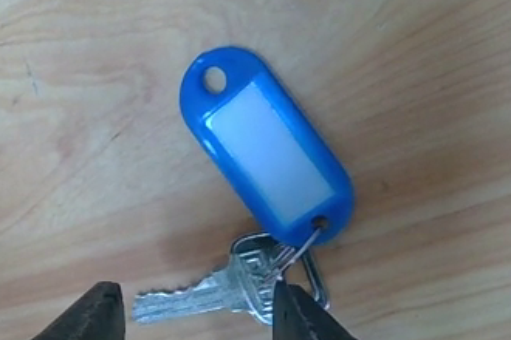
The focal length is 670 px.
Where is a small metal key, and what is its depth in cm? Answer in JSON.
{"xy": [236, 289], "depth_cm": 15.9}
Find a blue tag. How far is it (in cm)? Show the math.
Pixel: (281, 167)
Opposite edges: (198, 57), (332, 237)
Apparent size = sqrt((332 - 198)^2 + (237 - 57)^2) = 224 px
Real size: about 4.9 cm
Distance from the camera = focal length * real size / apparent size = 670 * 4.9 / 224 = 14.7 cm
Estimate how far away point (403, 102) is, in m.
0.134
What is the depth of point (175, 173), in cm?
15.7
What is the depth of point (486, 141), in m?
0.131
